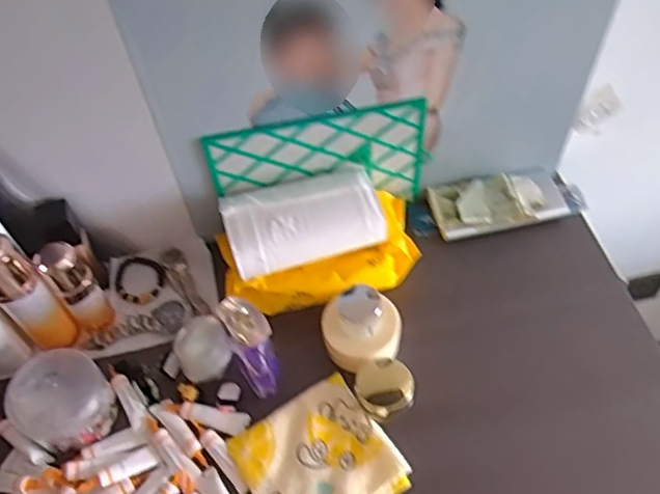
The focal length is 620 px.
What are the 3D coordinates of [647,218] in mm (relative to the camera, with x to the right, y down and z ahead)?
(508, -46, 986)

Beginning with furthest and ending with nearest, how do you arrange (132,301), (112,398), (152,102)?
(132,301), (112,398), (152,102)

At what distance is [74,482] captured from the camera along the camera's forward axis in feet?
1.849

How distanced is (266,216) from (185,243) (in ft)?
0.447

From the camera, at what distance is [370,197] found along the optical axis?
62.4 centimetres

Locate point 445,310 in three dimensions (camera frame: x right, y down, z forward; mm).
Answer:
(127, 70, 676)

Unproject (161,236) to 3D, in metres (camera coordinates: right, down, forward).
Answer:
(-0.200, -0.013, 0.731)

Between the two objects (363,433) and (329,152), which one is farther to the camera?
(329,152)

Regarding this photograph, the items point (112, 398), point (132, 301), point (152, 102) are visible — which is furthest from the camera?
point (132, 301)

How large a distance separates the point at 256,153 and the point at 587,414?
42.8 centimetres

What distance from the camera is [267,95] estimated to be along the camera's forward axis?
0.573 meters

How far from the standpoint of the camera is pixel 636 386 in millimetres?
624

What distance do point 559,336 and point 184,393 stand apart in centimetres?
39.3

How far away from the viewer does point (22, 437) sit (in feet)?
1.971

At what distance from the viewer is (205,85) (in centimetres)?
55.5

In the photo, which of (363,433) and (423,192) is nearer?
(363,433)

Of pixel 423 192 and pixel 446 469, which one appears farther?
pixel 423 192

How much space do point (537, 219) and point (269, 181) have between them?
0.303m

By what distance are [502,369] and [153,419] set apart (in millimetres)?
358

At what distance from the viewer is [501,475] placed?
1.989 ft

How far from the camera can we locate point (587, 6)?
22.32 inches

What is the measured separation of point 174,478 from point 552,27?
546mm

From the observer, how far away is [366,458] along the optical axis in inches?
22.20
